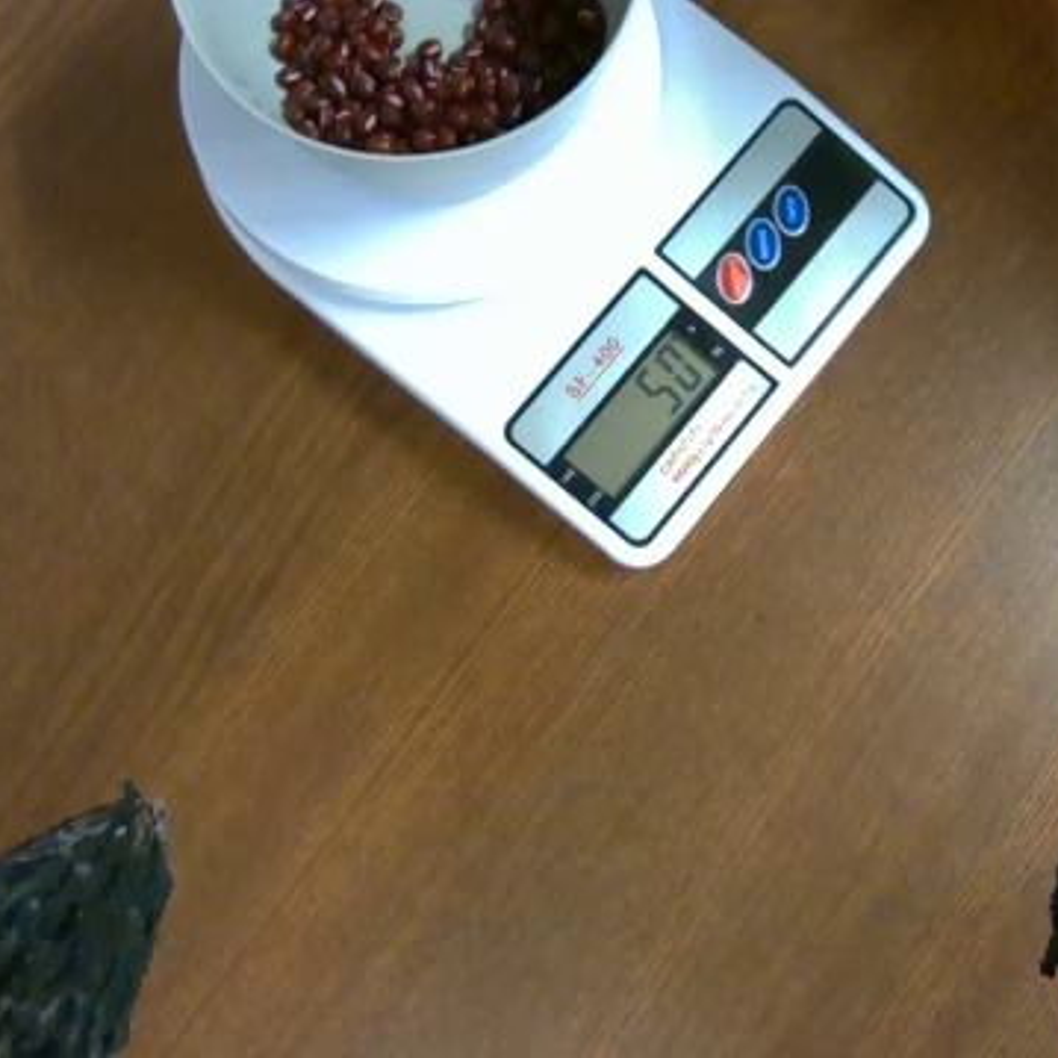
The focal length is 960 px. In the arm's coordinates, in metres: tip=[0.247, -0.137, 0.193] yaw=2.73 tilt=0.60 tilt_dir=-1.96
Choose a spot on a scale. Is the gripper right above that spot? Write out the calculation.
Scale: at (608, 310)
Where the gripper would land: (628, 734)
Error right in the image ≈ -0.008 m
Error up in the image ≈ 0.128 m
Image right, in the arm's axes = (cos(yaw), sin(yaw)) = (cos(2.73), sin(2.73)) = (-0.916, 0.400)
Image up, in the arm's axes = (-sin(yaw), cos(yaw)) = (-0.400, -0.916)
Move = error right × image right + error up × image up = -0.008 × (-0.916, 0.400) + 0.128 × (-0.400, -0.916) = (-0.044, -0.120) m
Target = tip + move = (0.247, -0.137) + (-0.044, -0.120) = (0.203, -0.257) m
Distance to move = √((-0.044)² + (-0.120)²) = 0.128 m
Lined up (within 0.02 m)? 0.128 ≥ 0.02, so no
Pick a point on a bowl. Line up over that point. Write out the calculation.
Bowl: at (234, 69)
Where the gripper would land: (628, 734)
Error right in the image ≈ -0.104 m
Error up in the image ≈ 0.173 m
Image right, in the arm's axes = (cos(yaw), sin(yaw)) = (cos(2.73), sin(2.73)) = (-0.916, 0.400)
Image up, in the arm's axes = (-sin(yaw), cos(yaw)) = (-0.400, -0.916)
Move = error right × image right + error up × image up = -0.104 × (-0.916, 0.400) + 0.173 × (-0.400, -0.916) = (0.026, -0.200) m
Target = tip + move = (0.247, -0.137) + (0.026, -0.200) = (0.273, -0.337) m
Distance to move = √(0.026² + (-0.200)²) = 0.202 m
Lined up before the move (within 0.02 m)? 0.202 ≥ 0.02, so no
